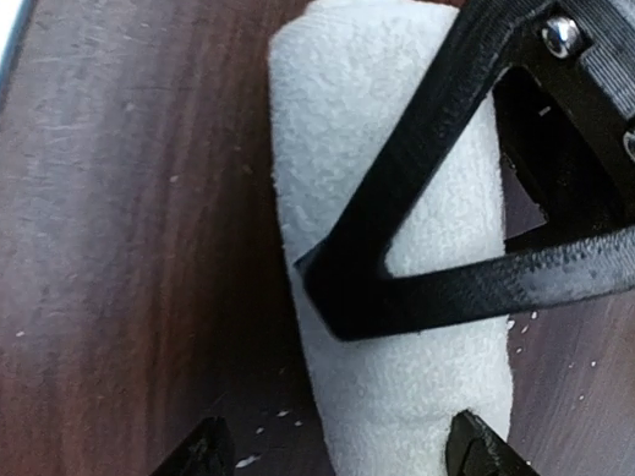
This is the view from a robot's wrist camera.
Getting the TCP in line with the roll located at column 409, row 386 takes 0.015 metres to the right and 0.019 metres up.
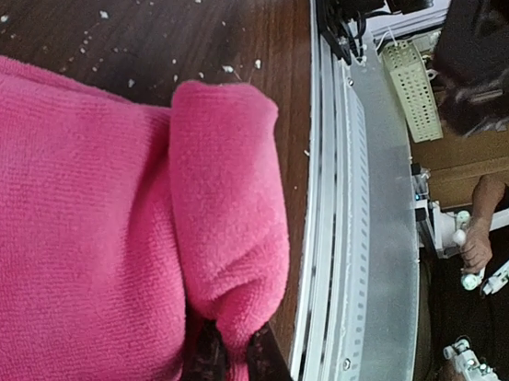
Getting the TCP in line with the small roll located at column 229, row 206 takes 0.002 metres to the left and 0.044 metres up.
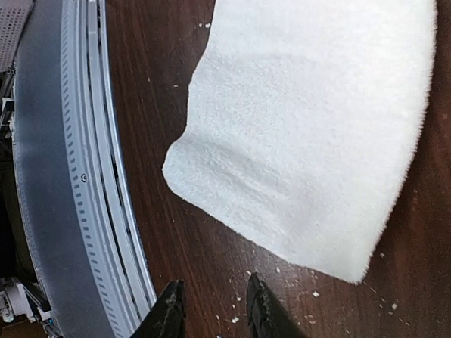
Getting the TCP in line with the towel located at column 315, row 119 takes 0.053 metres to the right and 0.053 metres up.
